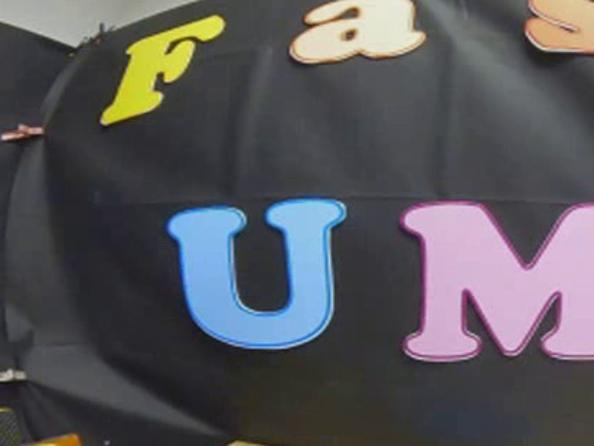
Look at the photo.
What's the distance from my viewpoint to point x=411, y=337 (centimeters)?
67.4 cm

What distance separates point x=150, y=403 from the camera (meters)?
0.887 m

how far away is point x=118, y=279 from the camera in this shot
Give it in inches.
32.8 in

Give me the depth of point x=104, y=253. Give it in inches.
32.7 in

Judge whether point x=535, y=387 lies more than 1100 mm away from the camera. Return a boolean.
false

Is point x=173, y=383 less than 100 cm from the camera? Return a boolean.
true

